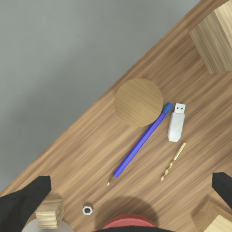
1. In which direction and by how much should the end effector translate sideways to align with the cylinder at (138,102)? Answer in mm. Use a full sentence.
Taken left-right from the claw, the cylinder at (138,102) is located 8 mm to the right.
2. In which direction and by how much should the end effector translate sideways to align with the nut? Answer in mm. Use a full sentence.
Taken left-right from the claw, the nut is located 59 mm to the left.
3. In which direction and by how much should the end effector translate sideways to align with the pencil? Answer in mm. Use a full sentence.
Taken left-right from the claw, the pencil is located 15 mm to the right.
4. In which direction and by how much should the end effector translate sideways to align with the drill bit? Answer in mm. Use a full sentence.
Taken left-right from the claw, the drill bit is located 58 mm to the right.
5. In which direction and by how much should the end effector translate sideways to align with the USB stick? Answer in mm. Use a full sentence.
Taken left-right from the claw, the USB stick is located 58 mm to the right.
